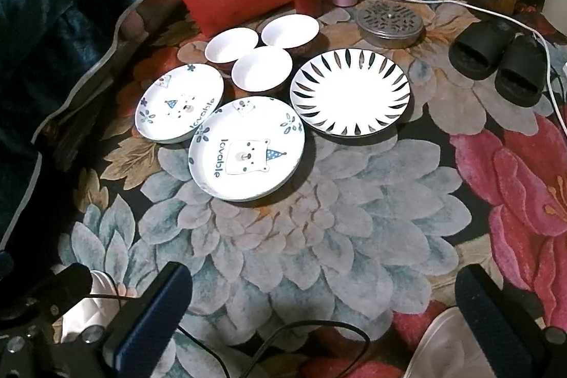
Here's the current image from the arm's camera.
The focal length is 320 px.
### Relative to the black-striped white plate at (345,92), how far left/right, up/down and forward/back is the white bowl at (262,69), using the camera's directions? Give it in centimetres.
14.9 centimetres to the left / 5.2 centimetres up / 1.9 centimetres forward

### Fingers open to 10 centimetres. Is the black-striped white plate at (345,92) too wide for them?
yes

